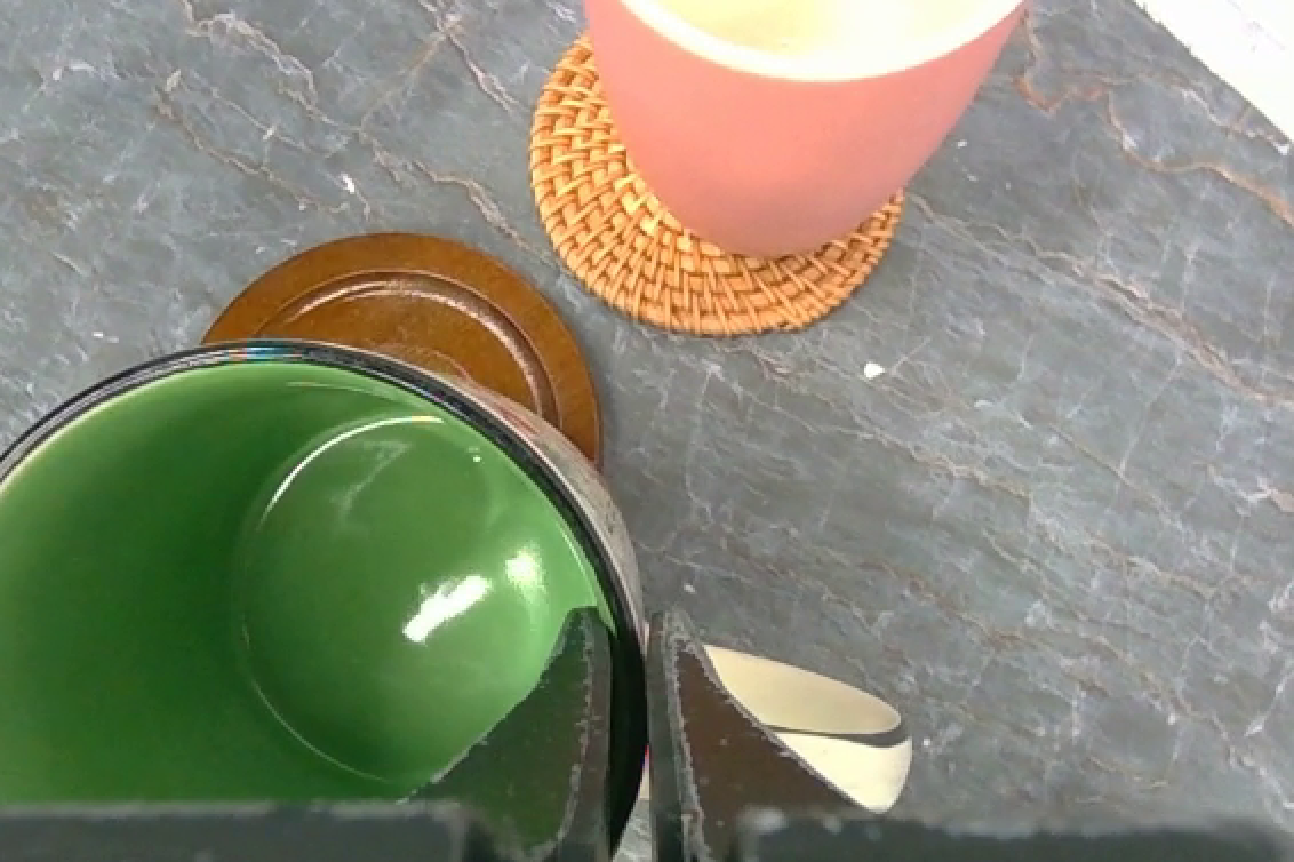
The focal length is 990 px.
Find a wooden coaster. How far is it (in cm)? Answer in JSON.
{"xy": [410, 296], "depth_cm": 25.4}
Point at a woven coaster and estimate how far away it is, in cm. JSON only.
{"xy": [707, 293], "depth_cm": 25.3}
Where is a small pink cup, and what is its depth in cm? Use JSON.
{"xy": [780, 140], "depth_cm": 16.9}
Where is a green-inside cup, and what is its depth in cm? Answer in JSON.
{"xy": [261, 575], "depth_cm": 18.8}
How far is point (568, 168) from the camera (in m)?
0.26
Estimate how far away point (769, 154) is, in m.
0.17
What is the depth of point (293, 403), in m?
0.16
